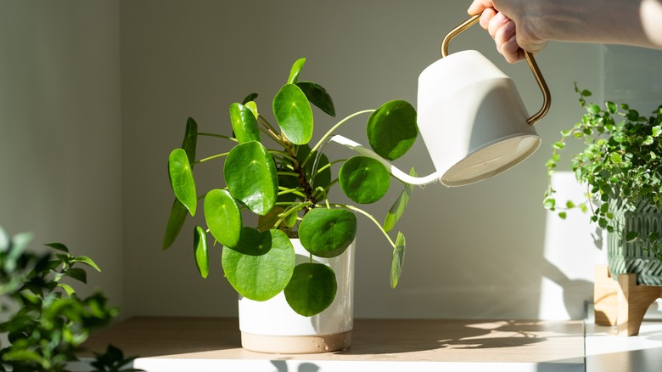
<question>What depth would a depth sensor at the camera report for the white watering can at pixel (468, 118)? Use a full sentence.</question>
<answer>The estimated depth of the white watering can at pixel (468, 118) from the camera is 3.9 feet.</answer>
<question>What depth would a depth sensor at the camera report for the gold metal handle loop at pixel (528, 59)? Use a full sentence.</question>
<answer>The estimated depth of the gold metal handle loop at pixel (528, 59) from the camera is 4.0 feet.</answer>
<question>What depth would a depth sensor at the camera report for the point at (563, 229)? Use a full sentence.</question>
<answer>The estimated depth of the point at (563, 229) from the camera is 5.6 feet.</answer>
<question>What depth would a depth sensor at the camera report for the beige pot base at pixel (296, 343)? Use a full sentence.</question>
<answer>The estimated depth of the beige pot base at pixel (296, 343) from the camera is 4.6 feet.</answer>
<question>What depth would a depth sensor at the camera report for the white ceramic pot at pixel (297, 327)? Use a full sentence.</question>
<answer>The estimated depth of the white ceramic pot at pixel (297, 327) from the camera is 4.6 feet.</answer>
